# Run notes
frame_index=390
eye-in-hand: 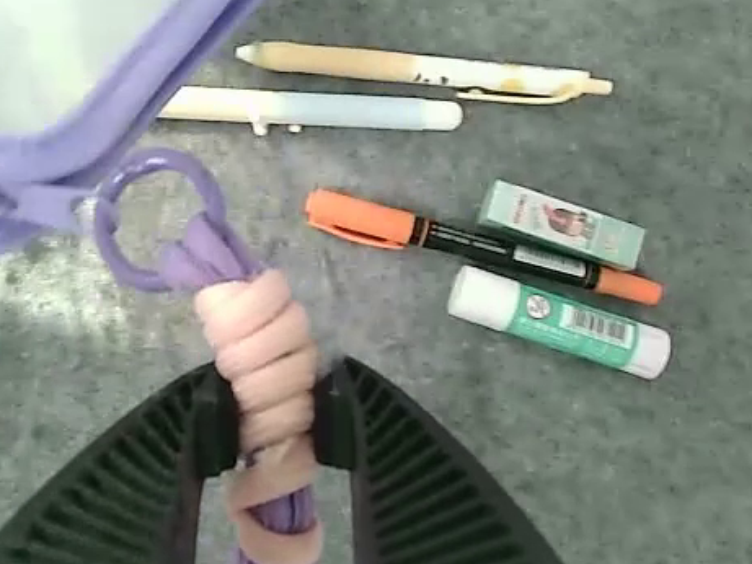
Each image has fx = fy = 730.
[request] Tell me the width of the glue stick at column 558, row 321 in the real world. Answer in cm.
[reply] 1.9 cm
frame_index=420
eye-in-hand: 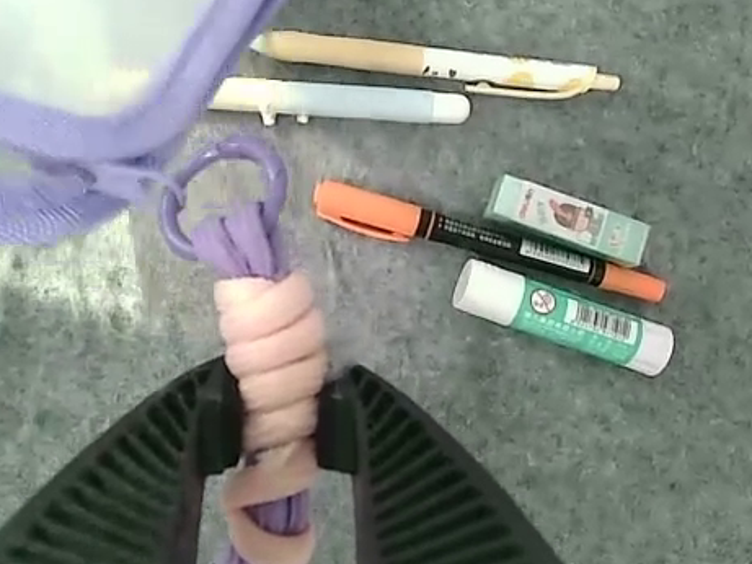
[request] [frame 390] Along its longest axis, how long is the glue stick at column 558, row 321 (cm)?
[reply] 8.2 cm
